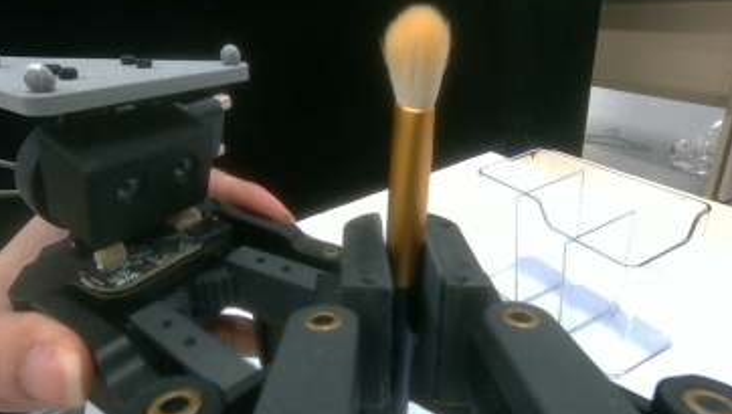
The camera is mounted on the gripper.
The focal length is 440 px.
1. quick q: the spot at (x=710, y=231) farther from cam than the spot at (x=490, y=7)?
No
2. Please report the distance between the lens and the spot at (x=146, y=142). Answer in a sentence.
Its depth is about 11.3 centimetres.
3. Estimate the camera's range to the spot at (x=237, y=186). Answer in a sentence.
I'd say 16.3 centimetres.
